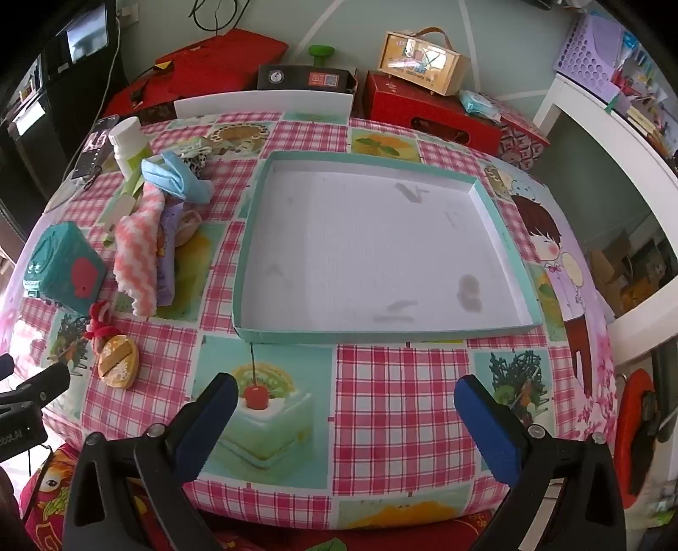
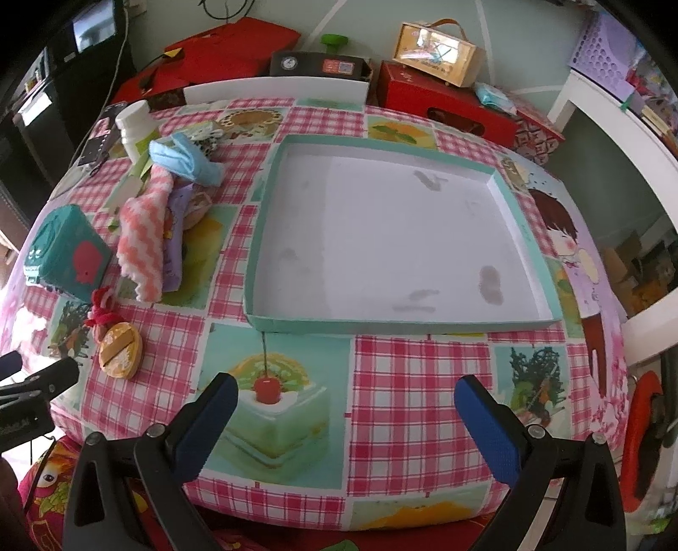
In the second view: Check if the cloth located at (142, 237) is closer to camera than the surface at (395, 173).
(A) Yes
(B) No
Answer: (A) Yes
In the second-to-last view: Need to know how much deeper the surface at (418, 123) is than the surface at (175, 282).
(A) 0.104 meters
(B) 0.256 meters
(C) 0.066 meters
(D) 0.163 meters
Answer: (B) 0.256 meters
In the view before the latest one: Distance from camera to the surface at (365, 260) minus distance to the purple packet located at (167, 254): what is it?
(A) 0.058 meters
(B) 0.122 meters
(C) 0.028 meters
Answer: (A) 0.058 meters
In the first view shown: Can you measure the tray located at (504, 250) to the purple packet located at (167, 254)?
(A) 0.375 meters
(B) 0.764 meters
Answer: (A) 0.375 meters
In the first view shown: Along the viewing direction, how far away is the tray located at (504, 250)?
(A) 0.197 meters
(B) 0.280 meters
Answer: (B) 0.280 meters
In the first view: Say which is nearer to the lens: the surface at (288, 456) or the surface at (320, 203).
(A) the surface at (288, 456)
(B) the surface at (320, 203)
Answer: (A) the surface at (288, 456)
